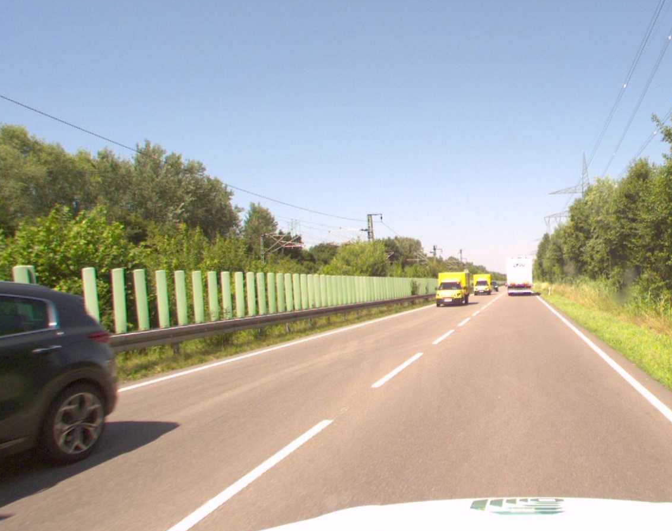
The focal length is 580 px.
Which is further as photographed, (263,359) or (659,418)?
(263,359)

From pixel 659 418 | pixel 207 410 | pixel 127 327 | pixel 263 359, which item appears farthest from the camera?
pixel 263 359

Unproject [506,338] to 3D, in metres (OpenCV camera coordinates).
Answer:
(4.56, 1.93, 14.88)

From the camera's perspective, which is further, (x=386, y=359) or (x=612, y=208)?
(x=612, y=208)

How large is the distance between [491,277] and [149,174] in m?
40.1

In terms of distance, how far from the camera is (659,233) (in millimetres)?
21632

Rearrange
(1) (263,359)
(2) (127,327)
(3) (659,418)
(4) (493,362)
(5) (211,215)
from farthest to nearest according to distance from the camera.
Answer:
1. (5) (211,215)
2. (1) (263,359)
3. (4) (493,362)
4. (2) (127,327)
5. (3) (659,418)

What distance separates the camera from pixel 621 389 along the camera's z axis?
7156mm

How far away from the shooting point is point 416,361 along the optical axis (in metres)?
11.3

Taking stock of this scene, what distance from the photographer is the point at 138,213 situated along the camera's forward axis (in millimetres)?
72767

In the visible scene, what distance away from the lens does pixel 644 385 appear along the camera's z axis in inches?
284

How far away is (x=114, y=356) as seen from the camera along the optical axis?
651cm

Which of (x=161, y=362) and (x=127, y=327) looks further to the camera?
(x=161, y=362)

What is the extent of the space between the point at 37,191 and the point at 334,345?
54.9m

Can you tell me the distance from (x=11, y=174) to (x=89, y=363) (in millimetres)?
59904

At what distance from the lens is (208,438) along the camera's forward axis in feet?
20.9

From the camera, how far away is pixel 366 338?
1659cm

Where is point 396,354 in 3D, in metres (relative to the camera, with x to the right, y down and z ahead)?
(1.36, 1.90, 12.60)

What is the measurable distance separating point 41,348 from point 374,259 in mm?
35440

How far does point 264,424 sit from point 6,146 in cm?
6496

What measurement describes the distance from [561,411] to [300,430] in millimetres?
2897

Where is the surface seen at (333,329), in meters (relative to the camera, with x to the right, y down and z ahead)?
(0.09, 2.19, 20.65)

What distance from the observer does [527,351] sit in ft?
38.6
